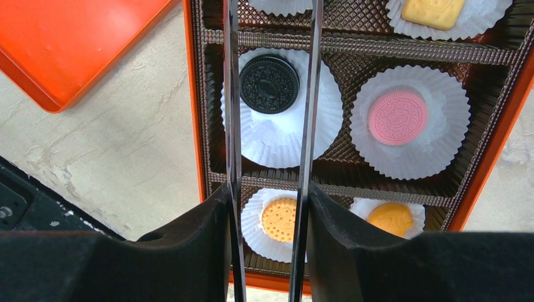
Q1. On the image's horizontal axis, does the pink cookie at pixel 397,117 fall left or right of the black cookie at pixel 269,75?
A1. right

Q2. Does the pink cookie at pixel 397,117 have a width above 3.3 cm?
A2. yes

